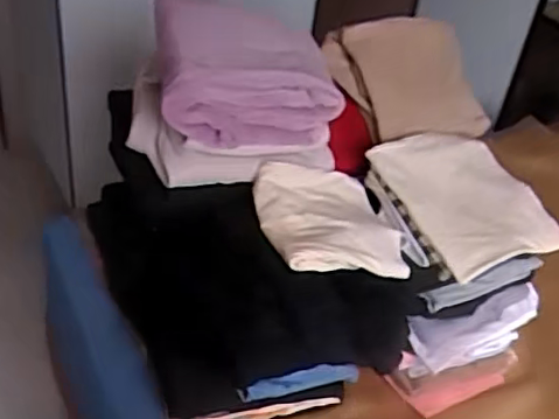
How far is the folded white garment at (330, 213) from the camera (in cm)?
94.8
